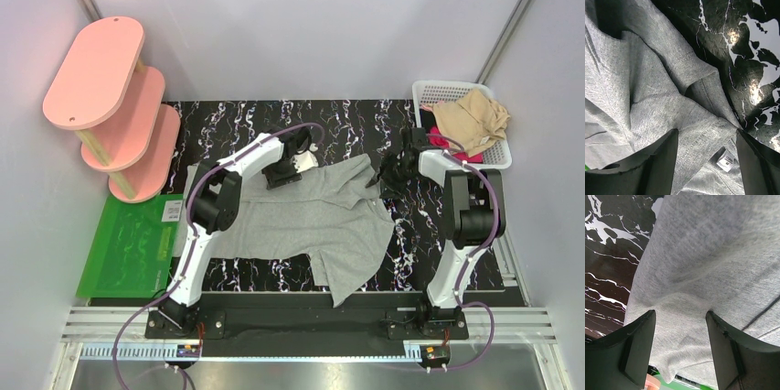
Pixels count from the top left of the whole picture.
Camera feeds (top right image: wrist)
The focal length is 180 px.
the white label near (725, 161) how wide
15 millimeters
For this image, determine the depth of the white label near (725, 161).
168 millimeters
